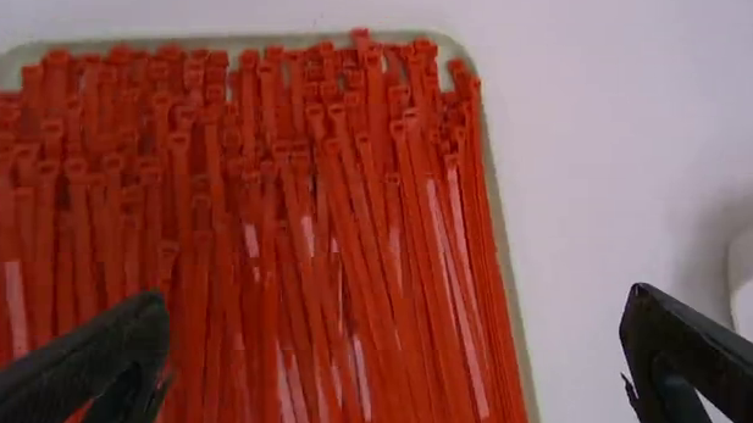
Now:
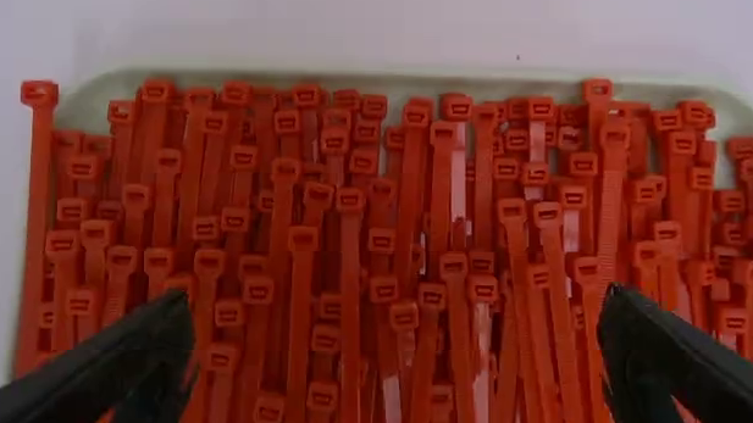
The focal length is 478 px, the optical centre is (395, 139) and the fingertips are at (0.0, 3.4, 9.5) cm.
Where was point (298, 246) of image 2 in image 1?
[176, 144]
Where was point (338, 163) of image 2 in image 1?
[198, 93]
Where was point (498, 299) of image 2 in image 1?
[312, 165]
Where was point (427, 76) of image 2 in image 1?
[253, 36]
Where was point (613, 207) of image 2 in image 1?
[376, 103]
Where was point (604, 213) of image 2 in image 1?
[371, 106]
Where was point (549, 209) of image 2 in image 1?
[337, 107]
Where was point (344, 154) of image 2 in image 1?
[202, 87]
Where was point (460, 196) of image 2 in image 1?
[282, 108]
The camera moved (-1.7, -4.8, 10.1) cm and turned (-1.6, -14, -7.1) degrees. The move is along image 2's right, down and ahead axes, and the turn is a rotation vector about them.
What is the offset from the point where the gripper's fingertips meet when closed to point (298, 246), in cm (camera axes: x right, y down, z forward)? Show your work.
Match in image 1: (176, 144)
Lens distortion: small
With the camera's turn undone = (176, 144) rotated by (1.6, 14, 7.1) degrees = (307, 113)
Parallax in y = 113 − 246 = -133 px
Pixels from centre = 113 − 139 = -26 px
Depth = (focal length × move down − pixels from centre × move ahead) / parallax = (478 × (-4.8) − (-26) × 10.1) / (-133) = (-2294.4 − (-262.6)) / (-133) = -2031.8 / (-133) = 15.3 cm
Right of the camera = (x − centre x) × depth / focal length = (298 − 395) × 15.3 / 478 = -3.1 cm
Down from the camera = (y − centre y) × depth / focal length = (246 − 139) × 15.3 / 478 = 3.4 cm
From the fingertips = (right, down, depth) − fingertips = (-3.1, 3.4, 15.3) − (0.0, 3.4, 9.5) = (-3.1, 0.0, 5.8) cm
Would the fingertips close on that exact spot? no
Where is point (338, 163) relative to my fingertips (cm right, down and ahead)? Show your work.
Match in image 1: (198, 93)
Lens distortion: small
With the camera's turn undone = (198, 93) rotated by (1.6, 14, 7.1) degrees = (331, 67)
Parallax in y = 67 − 163 = -96 px
Pixels from centre = 67 − 139 = -72 px
Depth = (focal length × move down − pixels from centre × move ahead) / parallax = (478 × (-4.8) − (-72) × 10.1) / (-96) = (-2294.4 − (-727.2)) / (-96) = -1567.2 / (-96) = 16.3 cm
Right of the camera = (x − centre x) × depth / focal length = (338 − 395) × 16.3 / 478 = -1.9 cm
Down from the camera = (y − centre y) × depth / focal length = (163 − 139) × 16.3 / 478 = 0.8 cm
From the fingertips = (right, down, depth) − fingertips = (-1.9, 0.8, 16.3) − (0.0, 3.4, 9.5) = (-1.9, -2.6, 6.8) cm
Would the fingertips close on that exact spot? no
